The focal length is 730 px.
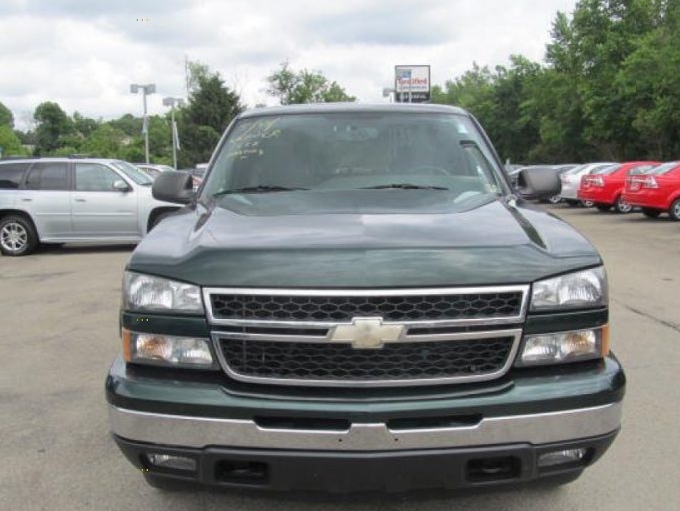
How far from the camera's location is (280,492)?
2.57m

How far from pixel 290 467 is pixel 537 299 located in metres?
1.07

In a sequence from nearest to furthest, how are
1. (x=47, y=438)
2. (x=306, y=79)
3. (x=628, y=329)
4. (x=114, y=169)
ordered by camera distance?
1. (x=47, y=438)
2. (x=628, y=329)
3. (x=114, y=169)
4. (x=306, y=79)

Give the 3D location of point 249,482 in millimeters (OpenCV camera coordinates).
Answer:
(-323, 805, 2568)

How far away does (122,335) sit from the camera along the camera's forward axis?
2805mm

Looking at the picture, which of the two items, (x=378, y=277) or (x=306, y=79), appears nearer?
(x=378, y=277)

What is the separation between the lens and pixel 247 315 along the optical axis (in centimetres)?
260

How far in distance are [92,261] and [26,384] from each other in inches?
297

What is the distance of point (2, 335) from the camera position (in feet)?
22.3

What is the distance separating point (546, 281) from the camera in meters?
2.67

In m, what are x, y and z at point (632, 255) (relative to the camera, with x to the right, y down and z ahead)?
(4.90, 0.00, 12.22)

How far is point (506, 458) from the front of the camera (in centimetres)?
256

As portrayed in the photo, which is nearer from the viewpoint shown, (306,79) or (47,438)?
(47,438)

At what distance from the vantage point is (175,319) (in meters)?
2.65

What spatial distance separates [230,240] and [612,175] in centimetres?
2046

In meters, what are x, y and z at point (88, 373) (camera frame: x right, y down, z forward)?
(-1.88, 0.88, 5.42)

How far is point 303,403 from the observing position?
2.53m

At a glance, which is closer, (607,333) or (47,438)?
(607,333)

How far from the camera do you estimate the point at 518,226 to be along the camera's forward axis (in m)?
3.02

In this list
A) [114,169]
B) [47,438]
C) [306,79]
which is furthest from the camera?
[306,79]

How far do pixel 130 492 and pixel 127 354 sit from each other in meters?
0.97

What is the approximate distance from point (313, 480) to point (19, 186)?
41.8 ft

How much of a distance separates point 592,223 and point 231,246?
695 inches
